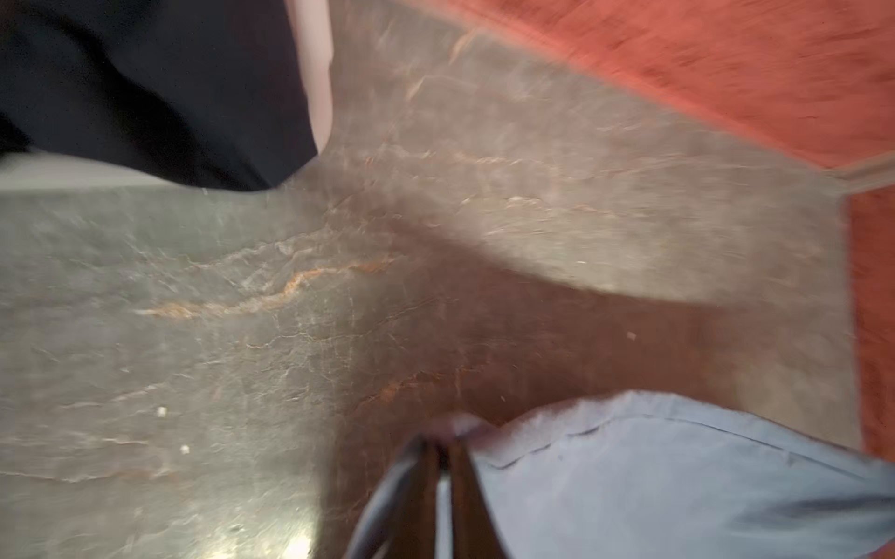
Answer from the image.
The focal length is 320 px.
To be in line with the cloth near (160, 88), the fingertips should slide 11.2 cm left.
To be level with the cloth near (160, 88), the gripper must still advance 8.5 cm.
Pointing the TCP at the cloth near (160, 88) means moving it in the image up.
